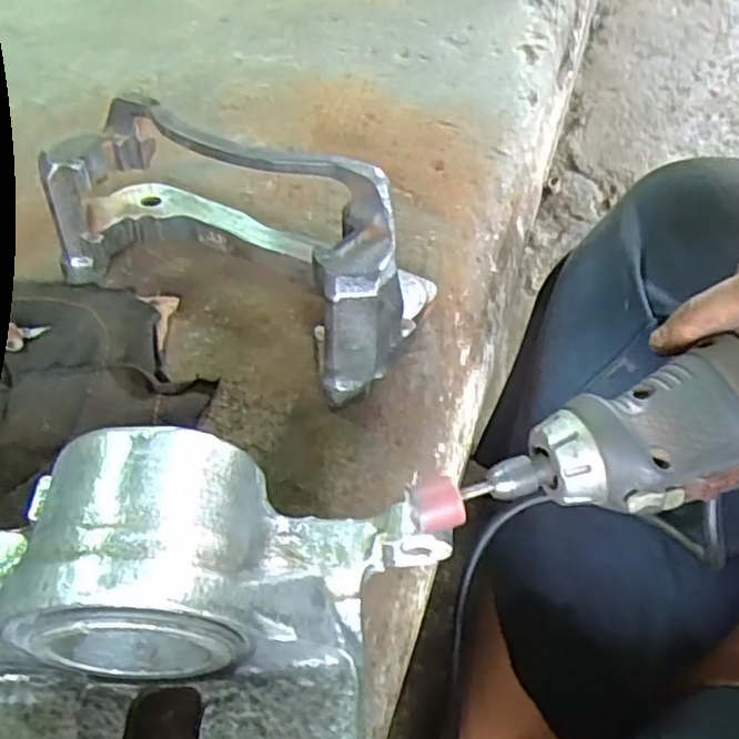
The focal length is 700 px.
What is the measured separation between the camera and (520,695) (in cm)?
33.1

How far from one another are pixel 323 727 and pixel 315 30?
1.565 ft

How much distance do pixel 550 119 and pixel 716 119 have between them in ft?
1.59

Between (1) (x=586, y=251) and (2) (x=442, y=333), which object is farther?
(1) (x=586, y=251)

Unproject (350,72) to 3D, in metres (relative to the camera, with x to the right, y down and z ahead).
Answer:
(-0.013, -0.203, 0.476)

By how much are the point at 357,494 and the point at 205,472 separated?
89 millimetres

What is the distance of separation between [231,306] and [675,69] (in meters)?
0.79

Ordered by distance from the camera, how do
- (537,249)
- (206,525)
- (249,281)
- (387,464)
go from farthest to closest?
(537,249), (249,281), (387,464), (206,525)

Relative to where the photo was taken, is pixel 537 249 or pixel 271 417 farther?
pixel 537 249

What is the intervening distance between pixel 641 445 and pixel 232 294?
214mm

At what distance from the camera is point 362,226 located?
0.912 ft

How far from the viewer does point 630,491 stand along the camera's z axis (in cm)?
19.5

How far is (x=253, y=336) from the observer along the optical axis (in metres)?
0.33

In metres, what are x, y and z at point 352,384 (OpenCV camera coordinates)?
(-0.007, 0.006, 0.284)

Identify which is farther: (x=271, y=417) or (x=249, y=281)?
(x=249, y=281)

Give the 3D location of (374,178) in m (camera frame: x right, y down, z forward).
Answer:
(0.002, -0.076, 0.275)

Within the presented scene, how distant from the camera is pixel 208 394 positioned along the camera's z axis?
0.996 feet

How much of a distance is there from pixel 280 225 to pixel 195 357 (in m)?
0.10

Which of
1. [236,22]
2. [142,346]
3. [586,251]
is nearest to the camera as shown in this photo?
[142,346]

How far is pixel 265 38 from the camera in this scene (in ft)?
1.67

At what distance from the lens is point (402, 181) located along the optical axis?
39.2cm

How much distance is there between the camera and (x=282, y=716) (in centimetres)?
20.2

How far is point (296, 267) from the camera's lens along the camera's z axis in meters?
0.34
